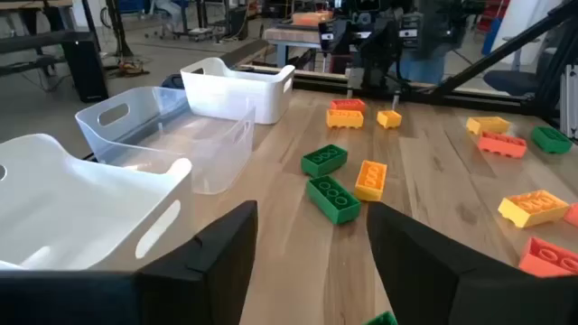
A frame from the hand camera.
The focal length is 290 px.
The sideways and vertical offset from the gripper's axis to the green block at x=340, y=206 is 2 in right and 4 in down.
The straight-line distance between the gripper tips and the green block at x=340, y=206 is 8 in.
